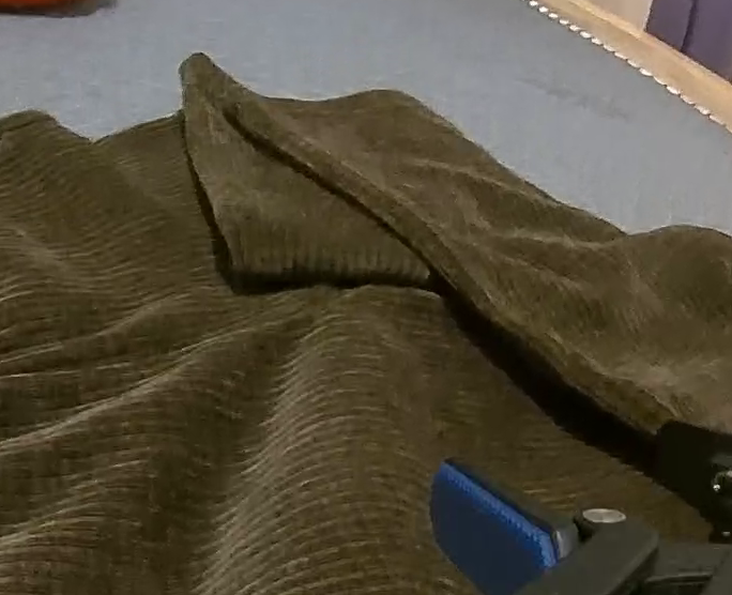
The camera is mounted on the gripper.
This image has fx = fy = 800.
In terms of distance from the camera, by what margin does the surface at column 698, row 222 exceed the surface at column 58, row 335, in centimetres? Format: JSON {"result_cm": 37.1}
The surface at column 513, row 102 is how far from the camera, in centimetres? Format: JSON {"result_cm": 84.4}
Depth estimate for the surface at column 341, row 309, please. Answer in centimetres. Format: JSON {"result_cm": 39.5}
